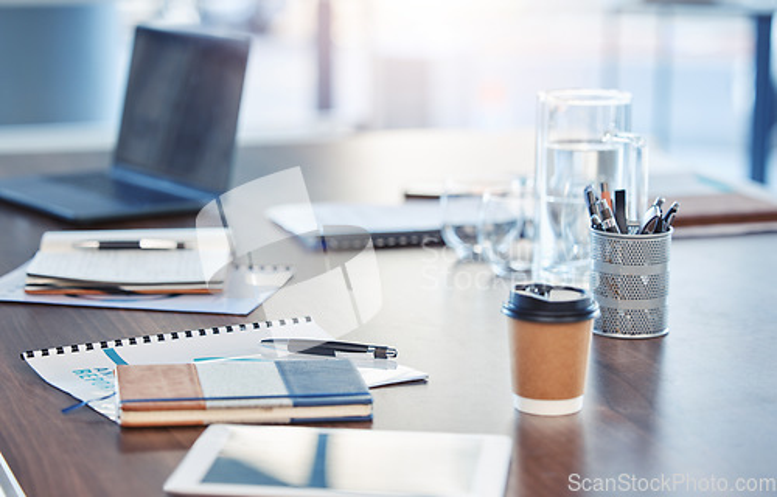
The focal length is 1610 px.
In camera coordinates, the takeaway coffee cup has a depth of 1.4 metres.
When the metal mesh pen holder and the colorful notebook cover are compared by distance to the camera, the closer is the colorful notebook cover.
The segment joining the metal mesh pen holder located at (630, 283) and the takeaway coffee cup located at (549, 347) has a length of 0.2 metres.
